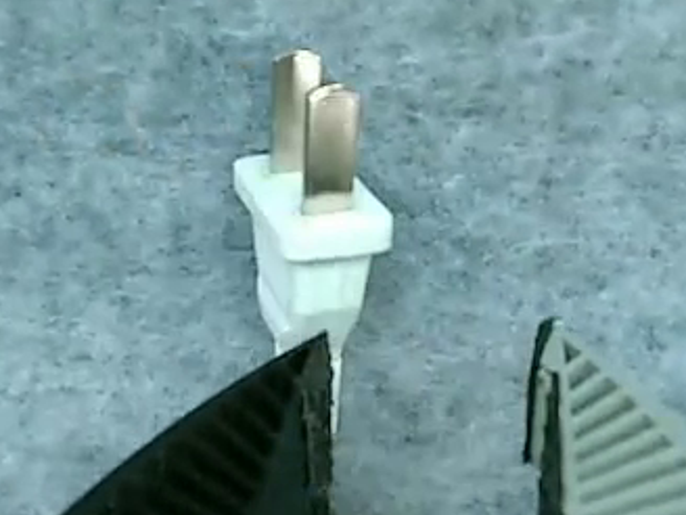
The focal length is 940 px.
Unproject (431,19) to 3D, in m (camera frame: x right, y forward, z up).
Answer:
(0.011, 0.116, 0.029)

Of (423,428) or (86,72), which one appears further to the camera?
(423,428)

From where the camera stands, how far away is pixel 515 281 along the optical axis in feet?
0.429

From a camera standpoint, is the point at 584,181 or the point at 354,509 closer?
the point at 584,181

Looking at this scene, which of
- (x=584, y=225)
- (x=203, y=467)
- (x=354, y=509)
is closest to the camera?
(x=203, y=467)

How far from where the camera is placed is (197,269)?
132mm

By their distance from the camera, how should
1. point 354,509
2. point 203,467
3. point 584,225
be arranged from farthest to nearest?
point 354,509, point 584,225, point 203,467

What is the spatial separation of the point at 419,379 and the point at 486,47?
0.162 feet

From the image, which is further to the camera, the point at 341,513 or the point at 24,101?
the point at 341,513

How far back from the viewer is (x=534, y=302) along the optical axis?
132 millimetres

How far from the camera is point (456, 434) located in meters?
0.142

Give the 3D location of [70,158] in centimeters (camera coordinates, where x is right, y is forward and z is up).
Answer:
(-3.6, 12.7, 1.3)

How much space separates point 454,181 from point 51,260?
0.057 meters

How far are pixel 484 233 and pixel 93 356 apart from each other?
2.33 inches

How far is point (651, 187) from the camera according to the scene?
12.4cm

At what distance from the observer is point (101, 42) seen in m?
0.120

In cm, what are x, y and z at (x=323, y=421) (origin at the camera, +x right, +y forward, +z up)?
(-0.3, 12.4, -2.1)

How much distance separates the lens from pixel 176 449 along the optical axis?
10.5cm

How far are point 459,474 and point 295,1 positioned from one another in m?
0.075

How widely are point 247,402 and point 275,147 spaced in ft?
0.106

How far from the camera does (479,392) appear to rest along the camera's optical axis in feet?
0.455

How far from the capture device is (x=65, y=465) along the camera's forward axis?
147 millimetres
